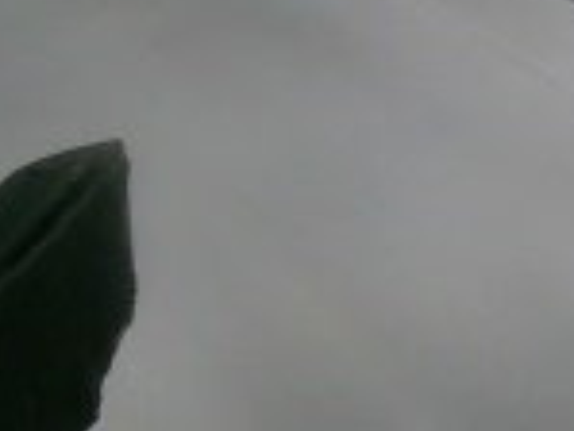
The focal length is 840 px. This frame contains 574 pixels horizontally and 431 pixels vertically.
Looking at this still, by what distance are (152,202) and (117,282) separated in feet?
0.485

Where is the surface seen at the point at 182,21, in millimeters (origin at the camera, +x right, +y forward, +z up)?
(-35, 287, 67)

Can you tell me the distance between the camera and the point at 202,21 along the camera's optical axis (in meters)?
0.286

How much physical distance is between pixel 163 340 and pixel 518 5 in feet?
0.541

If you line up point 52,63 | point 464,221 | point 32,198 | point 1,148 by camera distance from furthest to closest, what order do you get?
point 52,63 > point 1,148 > point 464,221 > point 32,198

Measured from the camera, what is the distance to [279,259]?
224 mm

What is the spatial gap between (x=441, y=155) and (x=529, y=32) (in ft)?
0.210

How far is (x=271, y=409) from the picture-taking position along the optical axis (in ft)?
0.655

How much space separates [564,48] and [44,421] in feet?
0.752

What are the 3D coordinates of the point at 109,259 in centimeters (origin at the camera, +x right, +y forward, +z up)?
(-1.8, 9.1, -0.5)

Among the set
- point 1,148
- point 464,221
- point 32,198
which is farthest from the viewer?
point 1,148

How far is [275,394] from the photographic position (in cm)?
20.2

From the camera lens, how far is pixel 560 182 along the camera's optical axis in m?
0.231

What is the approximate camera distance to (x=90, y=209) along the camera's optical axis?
87 millimetres

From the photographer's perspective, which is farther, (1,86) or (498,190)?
(1,86)

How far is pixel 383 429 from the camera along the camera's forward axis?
0.636ft

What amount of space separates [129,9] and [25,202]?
0.733 ft

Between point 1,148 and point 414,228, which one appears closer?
point 414,228

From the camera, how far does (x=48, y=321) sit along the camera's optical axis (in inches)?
3.09

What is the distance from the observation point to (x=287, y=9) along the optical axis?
28.6 centimetres

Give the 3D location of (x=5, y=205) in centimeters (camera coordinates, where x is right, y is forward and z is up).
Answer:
(-2.6, 8.2, 0.1)

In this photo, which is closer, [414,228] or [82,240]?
[82,240]

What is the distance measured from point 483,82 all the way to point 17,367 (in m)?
0.210
